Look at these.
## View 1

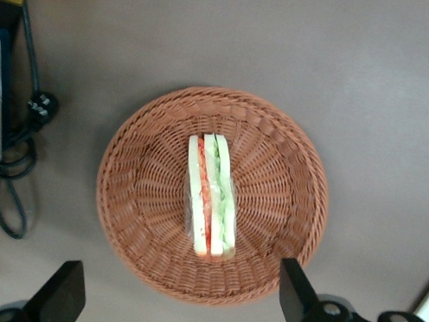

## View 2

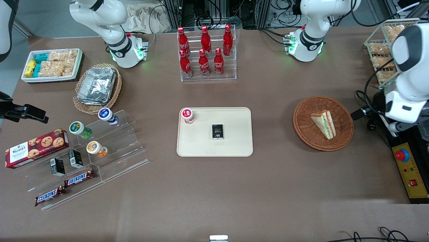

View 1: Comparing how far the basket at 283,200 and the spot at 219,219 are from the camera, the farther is the basket at 283,200.
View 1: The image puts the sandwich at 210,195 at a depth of 38.7 cm.
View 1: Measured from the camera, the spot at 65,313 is 12.9 cm away.
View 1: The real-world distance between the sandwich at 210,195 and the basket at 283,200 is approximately 12.4 cm.
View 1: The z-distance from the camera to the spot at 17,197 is 51.0 cm.
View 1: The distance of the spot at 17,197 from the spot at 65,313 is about 44.9 cm.
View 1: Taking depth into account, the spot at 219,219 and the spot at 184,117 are 14.6 cm apart.
